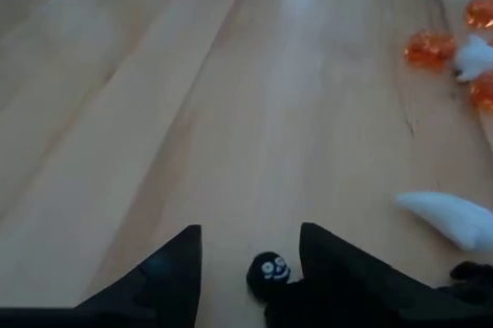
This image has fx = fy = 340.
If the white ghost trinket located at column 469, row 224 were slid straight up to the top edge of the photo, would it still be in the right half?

yes

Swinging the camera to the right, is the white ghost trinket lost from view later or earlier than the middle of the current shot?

later

